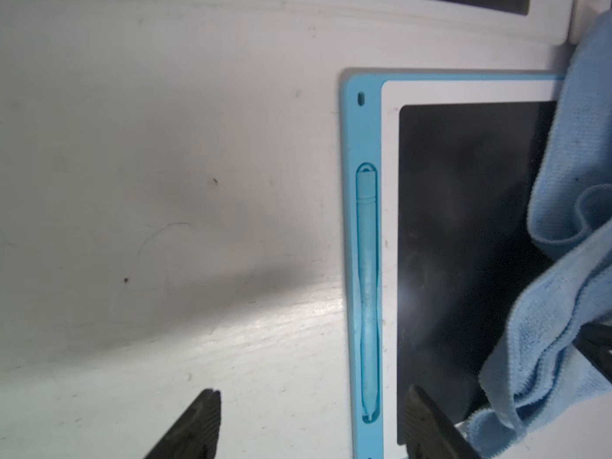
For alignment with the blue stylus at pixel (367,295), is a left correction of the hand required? no
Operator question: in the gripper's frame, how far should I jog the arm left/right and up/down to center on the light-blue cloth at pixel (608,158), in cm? right: 16.1 centimeters, up: 5.1 centimeters
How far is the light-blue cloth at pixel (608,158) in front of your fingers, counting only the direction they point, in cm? 9.9 centimeters
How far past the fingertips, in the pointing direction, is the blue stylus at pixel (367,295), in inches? 2.0 inches
